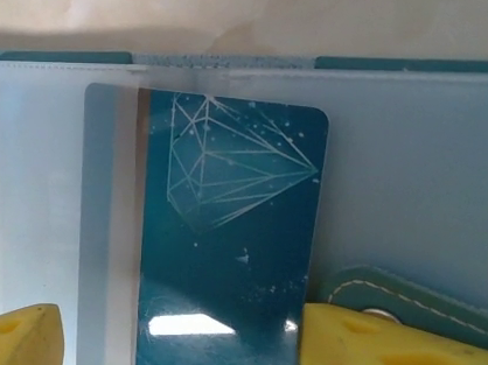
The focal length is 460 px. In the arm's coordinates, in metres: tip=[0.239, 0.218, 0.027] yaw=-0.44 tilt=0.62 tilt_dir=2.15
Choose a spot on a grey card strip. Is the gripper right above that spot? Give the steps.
Grey card strip: pixel (109, 253)
Where the gripper would land: (193, 316)
Offset right in the picture ≈ -0.025 m
Offset up in the picture ≈ 0.008 m
Picture right, in the arm's axes = (cos(yaw), sin(yaw)) = (cos(-0.44), sin(-0.44)) = (0.905, -0.426)
Picture up, in the arm's axes = (-sin(yaw), cos(yaw)) = (0.426, 0.905)
Move = offset right * picture right + offset up * picture up = -0.025 * (0.905, -0.426) + 0.008 * (0.426, 0.905) = (-0.019, 0.018) m
Goal = tip + move = (0.239, 0.218) + (-0.019, 0.018) = (0.220, 0.236) m
Length of the move = sqrt((-0.019)^2 + 0.018^2) = 0.026 m
Lined up (within 0.02 m)? 0.026 >= 0.02, so no
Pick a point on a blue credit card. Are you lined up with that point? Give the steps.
Blue credit card: pixel (231, 218)
Where the gripper would land: (193, 316)
Offset right in the picture ≈ 0.008 m
Offset up in the picture ≈ 0.021 m
Picture right, in the arm's axes = (cos(yaw), sin(yaw)) = (cos(-0.44), sin(-0.44)) = (0.905, -0.426)
Picture up, in the arm's axes = (-sin(yaw), cos(yaw)) = (0.426, 0.905)
Move = offset right * picture right + offset up * picture up = 0.008 * (0.905, -0.426) + 0.021 * (0.426, 0.905) = (0.016, 0.016) m
Goal = tip + move = (0.239, 0.218) + (0.016, 0.016) = (0.255, 0.234) m
Length of the move = sqrt(0.016^2 + 0.016^2) = 0.023 m
Lined up (within 0.02 m)? 0.023 >= 0.02, so no
